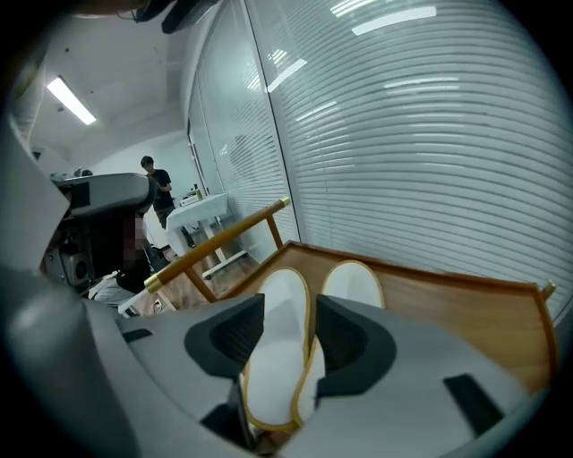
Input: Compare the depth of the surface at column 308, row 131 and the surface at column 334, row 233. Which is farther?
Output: the surface at column 334, row 233
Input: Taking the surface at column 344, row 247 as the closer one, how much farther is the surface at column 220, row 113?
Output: 24.1 cm
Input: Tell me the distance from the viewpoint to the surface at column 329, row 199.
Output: 47.8 cm
